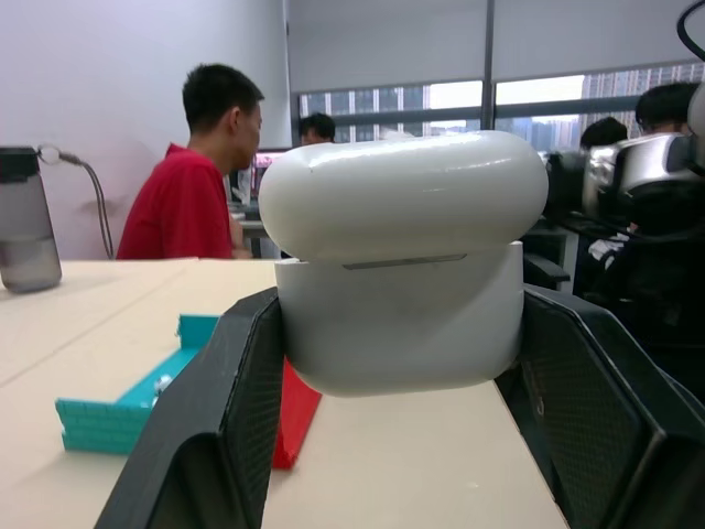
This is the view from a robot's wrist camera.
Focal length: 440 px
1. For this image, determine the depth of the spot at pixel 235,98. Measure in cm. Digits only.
101.0
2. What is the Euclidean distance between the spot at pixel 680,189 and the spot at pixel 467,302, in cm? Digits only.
32.0
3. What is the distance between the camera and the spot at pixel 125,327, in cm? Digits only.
47.4
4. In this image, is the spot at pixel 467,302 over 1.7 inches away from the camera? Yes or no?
Yes.
